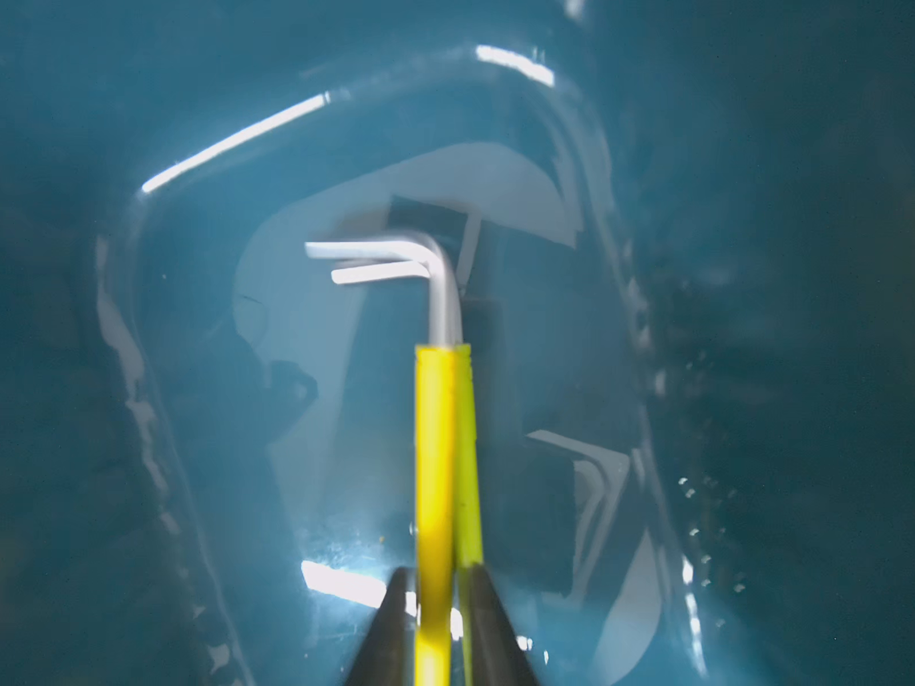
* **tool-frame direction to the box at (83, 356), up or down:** Up.
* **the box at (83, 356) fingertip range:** 11 cm.
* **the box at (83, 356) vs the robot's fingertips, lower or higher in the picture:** Higher.
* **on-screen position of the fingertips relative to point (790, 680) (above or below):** Above.
